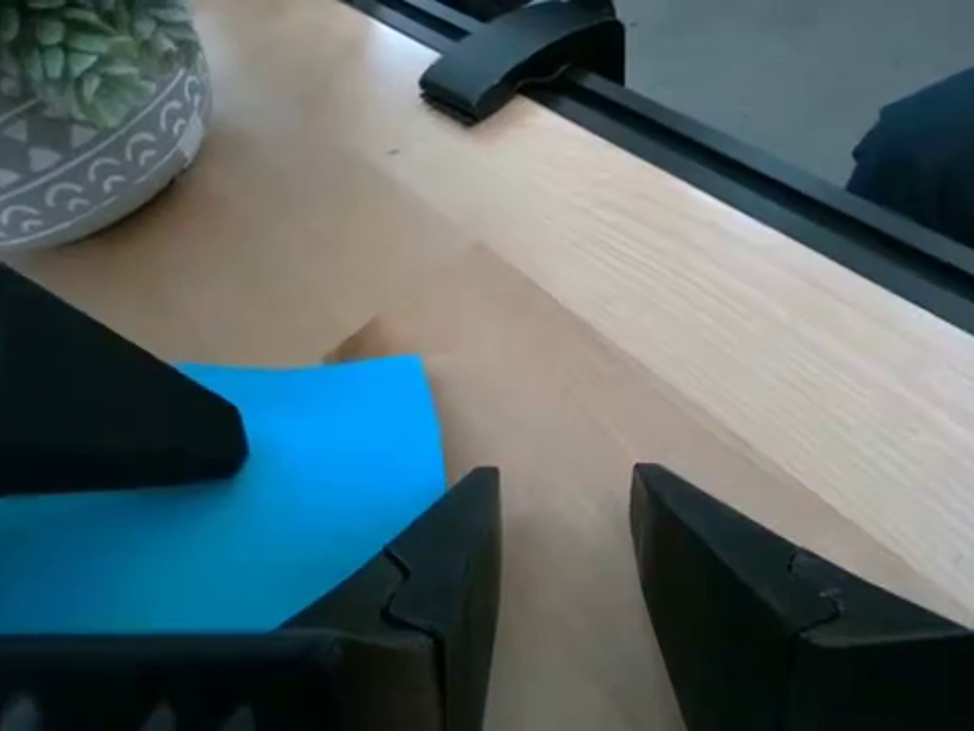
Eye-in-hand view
Q1. If y increases upward from the bottom of the image, is the y of the notepad minus the y of the green spiky plant ball positive or negative? Format: JSON
A1. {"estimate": "negative"}

Q2. For someone looking through this camera's viewfinder, is the green spiky plant ball on their right or left? Format: JSON
A2. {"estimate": "left"}

Q3. Scanning the photo from top to bottom, do you reach the green spiky plant ball after the notepad? Format: JSON
A3. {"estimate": "no"}

